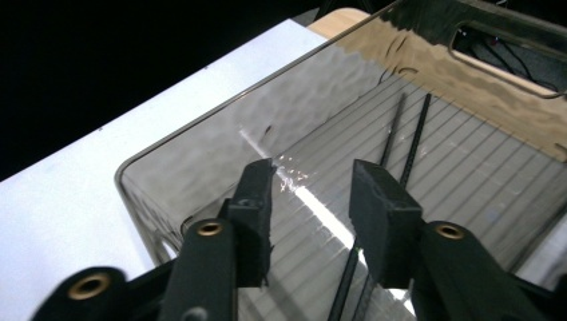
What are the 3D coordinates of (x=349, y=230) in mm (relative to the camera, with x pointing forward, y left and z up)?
(195, -45, -46)

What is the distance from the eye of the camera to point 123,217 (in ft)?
0.740

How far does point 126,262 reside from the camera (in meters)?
0.204

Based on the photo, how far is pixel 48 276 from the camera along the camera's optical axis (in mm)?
205

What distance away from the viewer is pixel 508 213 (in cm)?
18.7

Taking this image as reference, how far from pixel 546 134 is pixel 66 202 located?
37.7 centimetres

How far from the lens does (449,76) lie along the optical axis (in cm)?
24.8

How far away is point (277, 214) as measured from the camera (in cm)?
20.9

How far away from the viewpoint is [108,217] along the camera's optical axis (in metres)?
0.227

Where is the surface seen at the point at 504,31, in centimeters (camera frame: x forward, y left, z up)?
(19.8, -15.3, 9.0)

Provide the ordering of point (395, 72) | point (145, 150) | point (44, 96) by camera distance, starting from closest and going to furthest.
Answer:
point (145, 150) < point (395, 72) < point (44, 96)

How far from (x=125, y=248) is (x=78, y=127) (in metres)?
0.226

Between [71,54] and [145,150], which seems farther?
[71,54]

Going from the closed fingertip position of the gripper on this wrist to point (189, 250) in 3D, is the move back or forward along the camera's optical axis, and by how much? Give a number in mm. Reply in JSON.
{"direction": "back", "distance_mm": 51}

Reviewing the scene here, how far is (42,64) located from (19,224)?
0.184 meters

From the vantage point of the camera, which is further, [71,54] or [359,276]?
[71,54]

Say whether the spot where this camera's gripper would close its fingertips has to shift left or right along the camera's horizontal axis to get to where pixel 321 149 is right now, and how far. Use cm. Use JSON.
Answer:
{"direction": "right", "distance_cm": 2.3}

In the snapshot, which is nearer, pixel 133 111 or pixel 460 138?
pixel 460 138

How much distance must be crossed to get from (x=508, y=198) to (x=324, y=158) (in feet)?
0.418

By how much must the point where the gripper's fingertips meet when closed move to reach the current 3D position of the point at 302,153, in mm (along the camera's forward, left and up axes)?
(124, -7, 15)

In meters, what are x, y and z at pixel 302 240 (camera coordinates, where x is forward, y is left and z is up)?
(0.196, -0.014, -0.053)

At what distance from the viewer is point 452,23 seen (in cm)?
22.3

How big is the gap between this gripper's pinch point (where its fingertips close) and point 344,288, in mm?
97

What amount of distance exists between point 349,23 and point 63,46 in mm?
331

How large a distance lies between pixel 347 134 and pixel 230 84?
13.4cm

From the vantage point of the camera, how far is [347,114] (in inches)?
9.98

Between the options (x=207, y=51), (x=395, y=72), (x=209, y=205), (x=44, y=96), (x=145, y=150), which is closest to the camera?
(x=145, y=150)
